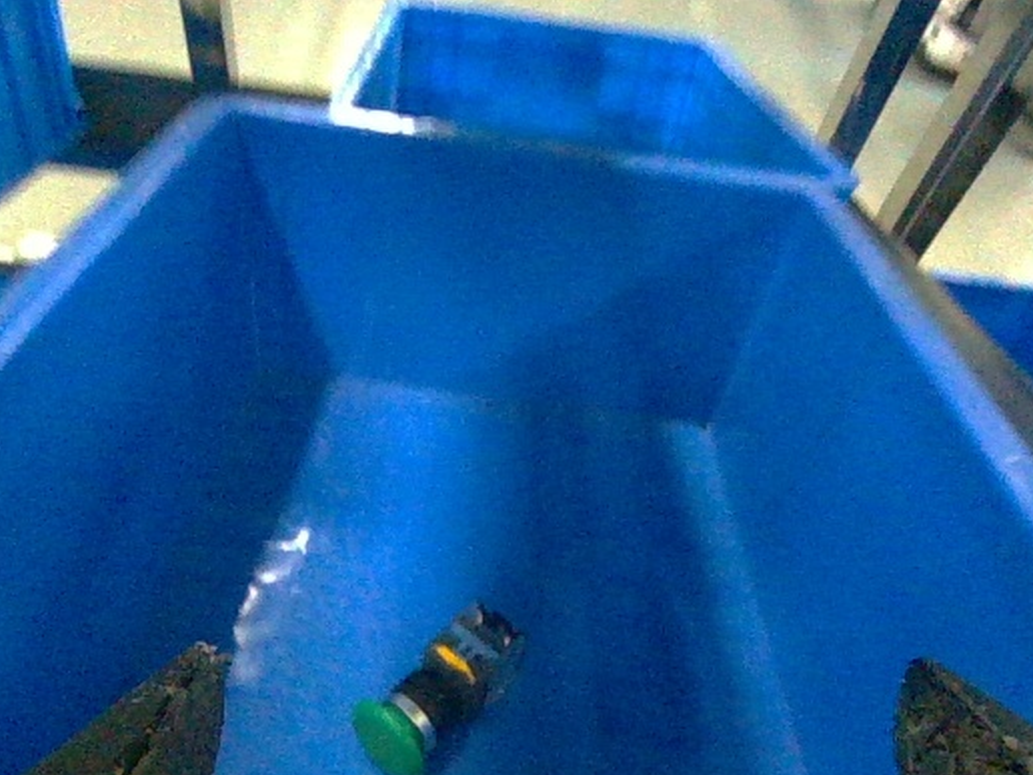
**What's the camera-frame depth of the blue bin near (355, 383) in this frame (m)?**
About 0.510 meters

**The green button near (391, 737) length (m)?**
About 0.038 meters

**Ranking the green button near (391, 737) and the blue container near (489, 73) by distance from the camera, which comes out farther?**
The blue container

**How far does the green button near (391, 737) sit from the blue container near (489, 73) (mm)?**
About 856 millimeters

